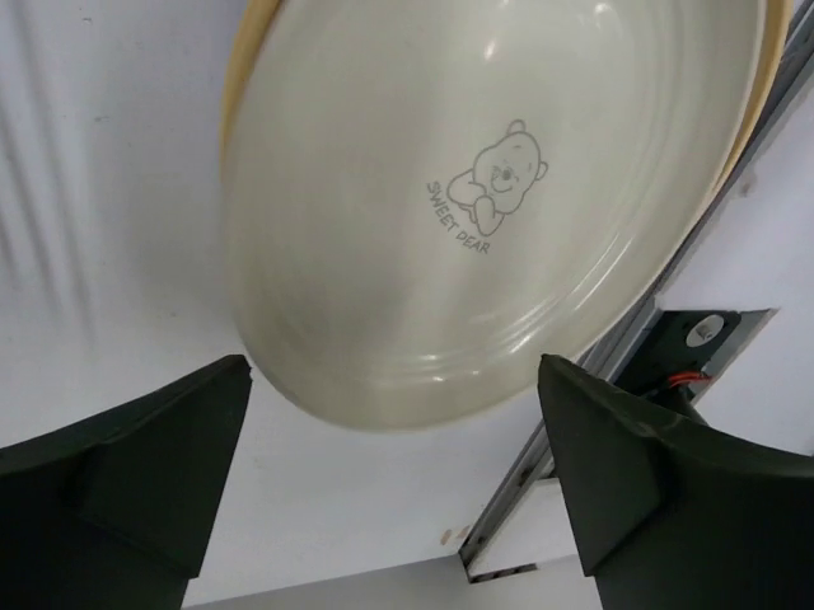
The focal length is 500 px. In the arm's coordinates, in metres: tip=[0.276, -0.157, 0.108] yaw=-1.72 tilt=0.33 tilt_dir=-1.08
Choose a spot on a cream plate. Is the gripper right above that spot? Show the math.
Cream plate: at (496, 191)
Going straight down, the gripper lands at: (346, 235)
Offset right in the image: about 0.069 m
Offset up in the image: about 0.007 m
Image right, in the arm's axes = (cos(yaw), sin(yaw)) = (cos(-1.72), sin(-1.72)) = (-0.149, -0.989)
Image up, in the arm's axes = (-sin(yaw), cos(yaw)) = (0.989, -0.149)
Move = offset right * image right + offset up * image up = 0.069 * (-0.149, -0.989) + 0.007 * (0.989, -0.149) = (-0.003, -0.069) m
Target = tip + move = (0.276, -0.157) + (-0.003, -0.069) = (0.273, -0.226) m
Length of the move = sqrt((-0.003)^2 + (-0.069)^2) = 0.069 m
Lined up (within 0.02 m)? 0.069 >= 0.02, so no
